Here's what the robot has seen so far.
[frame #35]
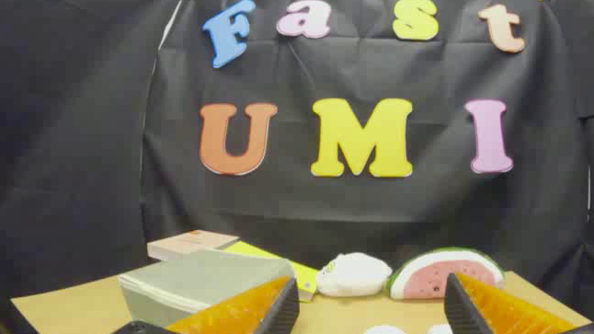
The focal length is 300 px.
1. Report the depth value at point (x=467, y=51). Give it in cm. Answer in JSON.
{"estimate_cm": 86.5}
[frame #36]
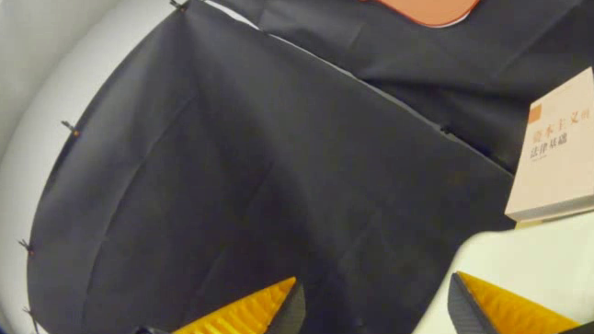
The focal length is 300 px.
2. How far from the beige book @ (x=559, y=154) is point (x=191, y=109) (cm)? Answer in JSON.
{"estimate_cm": 91.8}
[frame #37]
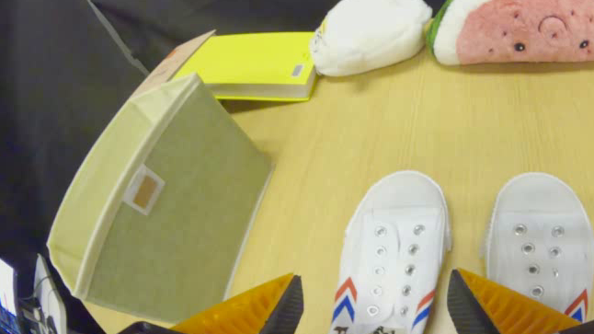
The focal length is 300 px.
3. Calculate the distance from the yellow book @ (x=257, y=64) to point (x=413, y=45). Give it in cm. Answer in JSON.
{"estimate_cm": 26.0}
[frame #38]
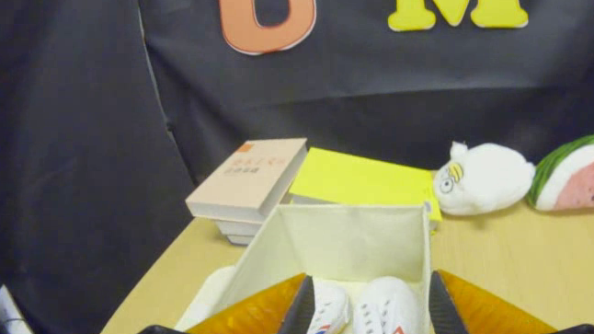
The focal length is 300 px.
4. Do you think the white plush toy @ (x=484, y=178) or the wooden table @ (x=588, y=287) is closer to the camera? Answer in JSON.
{"estimate": "wooden table"}
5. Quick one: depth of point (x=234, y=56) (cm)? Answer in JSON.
{"estimate_cm": 75.1}
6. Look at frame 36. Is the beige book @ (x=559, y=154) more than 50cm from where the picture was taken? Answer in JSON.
{"estimate": false}
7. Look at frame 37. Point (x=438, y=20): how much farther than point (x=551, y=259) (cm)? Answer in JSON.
{"estimate_cm": 18.0}
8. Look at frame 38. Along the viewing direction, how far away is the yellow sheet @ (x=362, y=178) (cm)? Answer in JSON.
{"estimate_cm": 53.1}
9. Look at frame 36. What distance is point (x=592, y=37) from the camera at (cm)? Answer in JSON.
{"estimate_cm": 28.5}
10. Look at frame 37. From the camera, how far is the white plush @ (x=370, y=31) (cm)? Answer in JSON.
{"estimate_cm": 34.3}
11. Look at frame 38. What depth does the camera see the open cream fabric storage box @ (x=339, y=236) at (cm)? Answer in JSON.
{"estimate_cm": 35.6}
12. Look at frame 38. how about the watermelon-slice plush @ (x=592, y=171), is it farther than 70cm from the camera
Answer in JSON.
{"estimate": false}
